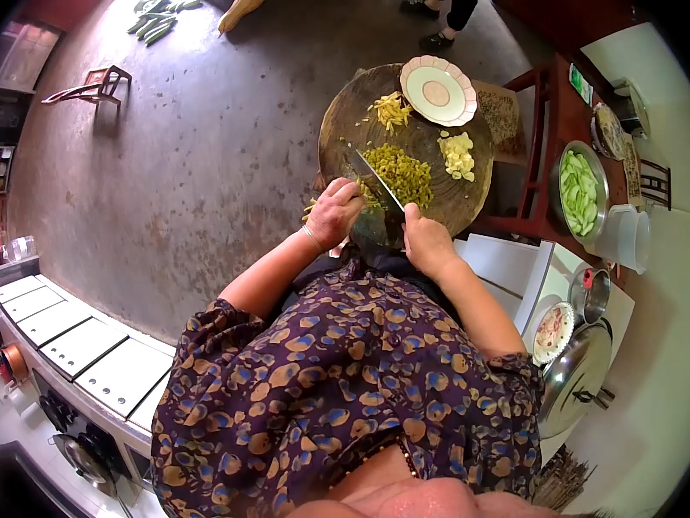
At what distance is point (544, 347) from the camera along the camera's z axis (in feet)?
1.879

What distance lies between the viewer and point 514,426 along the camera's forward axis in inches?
8.03

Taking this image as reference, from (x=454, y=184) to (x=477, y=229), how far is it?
0.829 meters

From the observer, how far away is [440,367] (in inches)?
8.27

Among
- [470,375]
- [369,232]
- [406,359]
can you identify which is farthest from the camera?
[369,232]

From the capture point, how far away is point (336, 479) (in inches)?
5.37

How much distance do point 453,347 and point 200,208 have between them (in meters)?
1.379

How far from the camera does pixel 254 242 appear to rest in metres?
1.303

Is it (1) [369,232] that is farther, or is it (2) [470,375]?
(1) [369,232]

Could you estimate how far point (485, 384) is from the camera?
20.3cm

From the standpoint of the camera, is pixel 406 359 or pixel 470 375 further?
pixel 406 359

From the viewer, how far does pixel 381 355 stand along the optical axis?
23.3cm

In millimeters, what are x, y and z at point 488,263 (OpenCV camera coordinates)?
(553, 11, 917)

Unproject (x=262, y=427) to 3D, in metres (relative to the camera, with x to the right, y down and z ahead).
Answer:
(-0.059, 0.121, 0.157)

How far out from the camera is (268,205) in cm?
125.5

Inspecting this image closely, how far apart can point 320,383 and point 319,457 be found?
71 millimetres

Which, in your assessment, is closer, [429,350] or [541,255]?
[429,350]

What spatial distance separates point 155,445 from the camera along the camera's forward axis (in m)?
0.144

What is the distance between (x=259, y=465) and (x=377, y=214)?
0.450 meters

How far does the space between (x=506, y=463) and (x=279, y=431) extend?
0.192 meters

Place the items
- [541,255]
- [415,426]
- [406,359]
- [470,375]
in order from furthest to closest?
[541,255]
[406,359]
[470,375]
[415,426]

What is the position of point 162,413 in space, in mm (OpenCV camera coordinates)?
(-164, 138, 168)

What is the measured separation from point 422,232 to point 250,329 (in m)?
0.280
